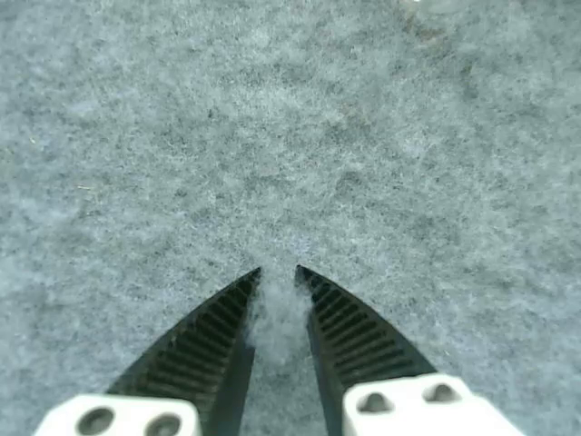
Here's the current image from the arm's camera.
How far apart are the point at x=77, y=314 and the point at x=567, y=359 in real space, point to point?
Close to 159 mm.
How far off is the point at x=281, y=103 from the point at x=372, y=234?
54 mm or so.
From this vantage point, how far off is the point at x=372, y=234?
135 mm, roughly.
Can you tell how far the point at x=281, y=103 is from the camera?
That's 140 mm.
